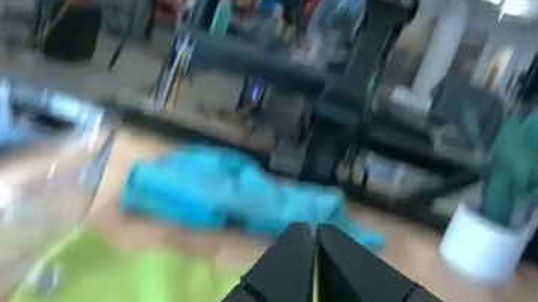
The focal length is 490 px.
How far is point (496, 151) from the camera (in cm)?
62.6
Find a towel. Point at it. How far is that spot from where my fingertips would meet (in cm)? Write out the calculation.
Where the fingertips would meet: at (314, 244), depth ≈ 11.0 cm
Towel: at (201, 189), depth ≈ 51.3 cm
Forward = object depth - fingertip depth = 51.3 - 11.0 = 40.3 cm
Right of the fingertips ≈ -8.0 cm
Down from the fingertips ≈ 1.3 cm
Straight-line distance = √(forward² + right² + down²) = √(40.3² + (-8.0)² + 1.3²) = 41.1 cm
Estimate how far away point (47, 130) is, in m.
0.507
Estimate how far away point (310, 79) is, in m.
0.992
